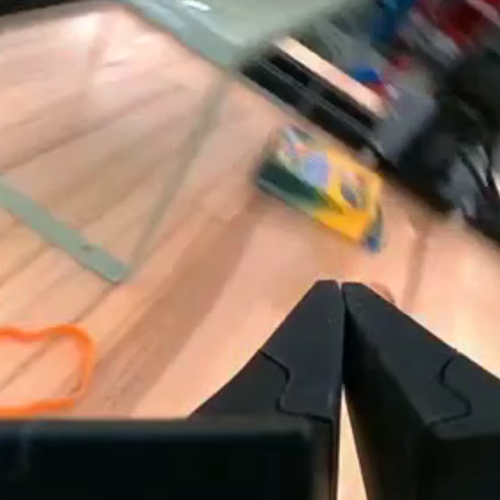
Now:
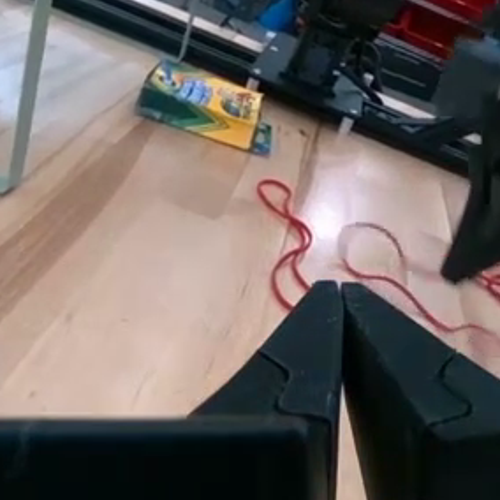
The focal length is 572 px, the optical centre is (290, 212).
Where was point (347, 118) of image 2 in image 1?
[459, 211]
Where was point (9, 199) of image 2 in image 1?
[120, 291]
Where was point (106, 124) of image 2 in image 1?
[223, 194]
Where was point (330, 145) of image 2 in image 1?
[438, 243]
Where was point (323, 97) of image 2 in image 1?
[440, 185]
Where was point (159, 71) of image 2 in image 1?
[283, 138]
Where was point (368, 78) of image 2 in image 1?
[487, 162]
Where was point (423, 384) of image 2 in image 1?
on the gripper
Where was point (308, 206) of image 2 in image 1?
hidden
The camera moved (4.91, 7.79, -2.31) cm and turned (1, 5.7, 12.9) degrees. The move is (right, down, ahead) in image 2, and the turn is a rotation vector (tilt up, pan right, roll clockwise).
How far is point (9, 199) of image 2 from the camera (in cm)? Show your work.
Match in image 1: (120, 291)
Lens distortion: small
With the camera's turn undone = (120, 291) rotated by (-1, -5.7, -12.9) degrees = (80, 348)
Shift in y = 348 - 199 = 149 px
Pixels from centre = 348 - 212 = 136 px
Depth = (focal length · move down - pixels from centre · move ahead) / shift = (572 · 7.79 - 136 · (-2.31)) / 149 = (4455.88 - (-314.16)) / 149 = 4770.04 / 149 = 32.0 cm
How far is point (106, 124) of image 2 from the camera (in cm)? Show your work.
Match in image 1: (223, 194)
Lens distortion: small
With the camera's turn undone = (223, 194) rotated by (-1, -5.7, -12.9) degrees = (164, 226)
Shift in y = 226 - 124 = 102 px
Pixels from centre = 226 - 212 = 14 px
Depth = (focal length · move down - pixels from centre · move ahead) / shift = (572 · 7.79 - 14 · (-2.31)) / 102 = (4455.88 - (-32.34)) / 102 = 4488.22 / 102 = 44.0 cm
